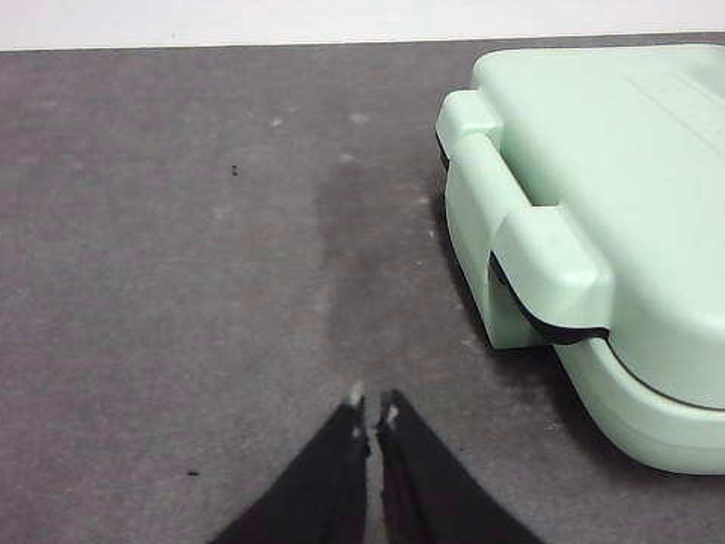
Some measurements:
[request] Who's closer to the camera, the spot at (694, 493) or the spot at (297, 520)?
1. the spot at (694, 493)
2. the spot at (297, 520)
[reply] 2
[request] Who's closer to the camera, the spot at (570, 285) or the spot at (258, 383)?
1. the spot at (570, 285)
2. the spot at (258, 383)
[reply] 1
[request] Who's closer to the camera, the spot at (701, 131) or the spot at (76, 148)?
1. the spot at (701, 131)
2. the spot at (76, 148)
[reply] 1
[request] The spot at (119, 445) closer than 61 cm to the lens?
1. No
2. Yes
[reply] 2
